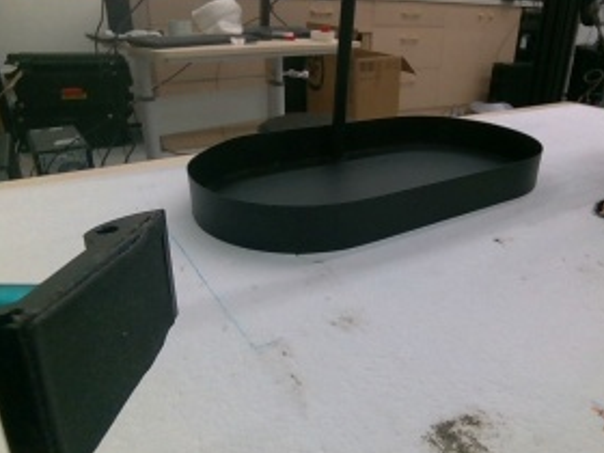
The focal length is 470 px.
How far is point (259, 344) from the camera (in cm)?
20.2
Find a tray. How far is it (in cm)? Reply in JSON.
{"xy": [309, 188], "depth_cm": 36.7}
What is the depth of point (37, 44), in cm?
261.0
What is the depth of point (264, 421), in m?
0.165
